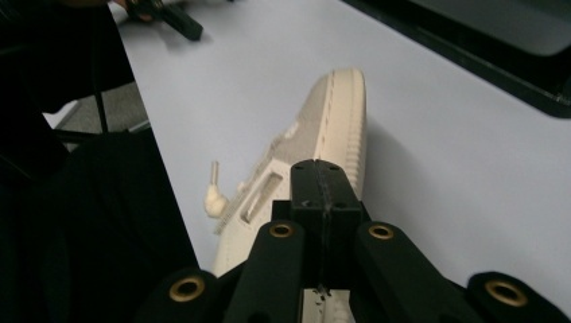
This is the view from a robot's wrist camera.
- Let me know the depth of pixel (480, 291).
- Approximately 5.5 cm
- Please report the distance between the lens and pixel (220, 159).
- Approximately 22.6 cm
- please estimate depth for pixel (63, 167)
- Approximately 34.2 cm
- How far does pixel (414, 209) lie from the point of view of this shot?
- Approximately 17.2 cm
- Out of pixel (257, 150) and pixel (125, 168), which is closer in?
- Pixel (257, 150)
